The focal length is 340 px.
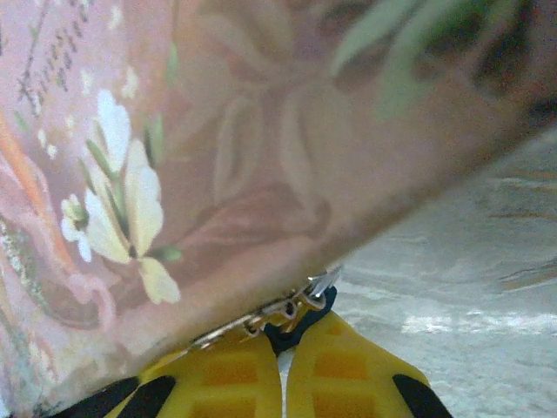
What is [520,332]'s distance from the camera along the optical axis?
103 mm

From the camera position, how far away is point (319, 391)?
0.195 ft

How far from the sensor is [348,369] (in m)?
0.069

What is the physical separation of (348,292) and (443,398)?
5.0cm

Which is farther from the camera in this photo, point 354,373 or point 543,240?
point 543,240

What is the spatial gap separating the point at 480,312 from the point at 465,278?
12mm

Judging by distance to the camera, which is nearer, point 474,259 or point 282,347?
point 282,347

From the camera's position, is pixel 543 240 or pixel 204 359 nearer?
pixel 204 359

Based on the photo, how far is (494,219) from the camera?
0.100 meters

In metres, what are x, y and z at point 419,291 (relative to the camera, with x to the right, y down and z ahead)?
(0.049, 0.029, 0.118)

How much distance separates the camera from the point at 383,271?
0.124m

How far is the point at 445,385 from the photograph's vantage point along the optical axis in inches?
4.74

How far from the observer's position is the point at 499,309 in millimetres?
105

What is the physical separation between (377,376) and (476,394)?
7.9cm

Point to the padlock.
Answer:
[305,311]

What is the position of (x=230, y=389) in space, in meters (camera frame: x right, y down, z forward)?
(-0.009, 0.032, 0.060)

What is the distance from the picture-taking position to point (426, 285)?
116 mm

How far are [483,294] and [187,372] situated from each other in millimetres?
92
